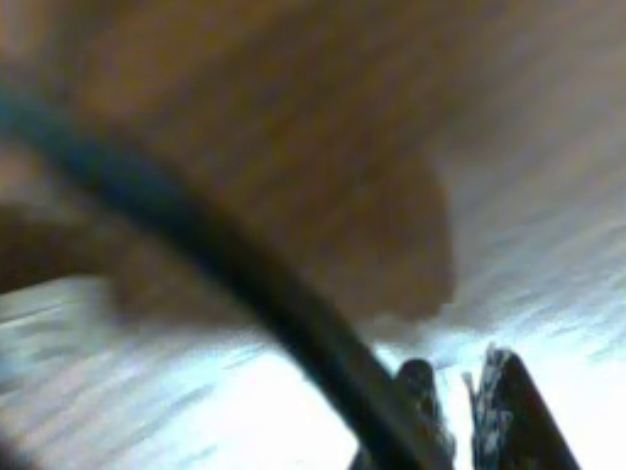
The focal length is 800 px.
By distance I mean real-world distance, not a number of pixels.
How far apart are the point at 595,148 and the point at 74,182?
0.07 meters

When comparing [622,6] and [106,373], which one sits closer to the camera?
[622,6]

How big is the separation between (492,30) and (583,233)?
0.03 metres

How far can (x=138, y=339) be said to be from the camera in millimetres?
116

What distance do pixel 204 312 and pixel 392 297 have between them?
1.01 inches

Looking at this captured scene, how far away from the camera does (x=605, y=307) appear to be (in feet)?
0.36

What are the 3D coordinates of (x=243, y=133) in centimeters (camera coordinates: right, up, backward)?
(-0.9, 1.3, -10.5)

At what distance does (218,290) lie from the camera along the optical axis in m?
0.11

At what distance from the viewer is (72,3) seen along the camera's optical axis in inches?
4.00

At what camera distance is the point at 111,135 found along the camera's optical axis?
0.11m

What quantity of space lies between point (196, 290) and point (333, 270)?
0.02m

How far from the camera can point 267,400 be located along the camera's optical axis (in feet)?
0.38

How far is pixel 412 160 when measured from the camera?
104 millimetres

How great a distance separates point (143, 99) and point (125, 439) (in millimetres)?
49

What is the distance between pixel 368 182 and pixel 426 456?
0.139 ft

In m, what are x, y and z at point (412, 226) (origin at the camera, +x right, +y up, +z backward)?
(0.014, 0.001, -0.107)

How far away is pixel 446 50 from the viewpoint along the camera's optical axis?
9.9 centimetres

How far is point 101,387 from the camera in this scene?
118mm

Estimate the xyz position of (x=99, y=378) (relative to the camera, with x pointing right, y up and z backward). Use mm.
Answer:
(-29, -19, -118)
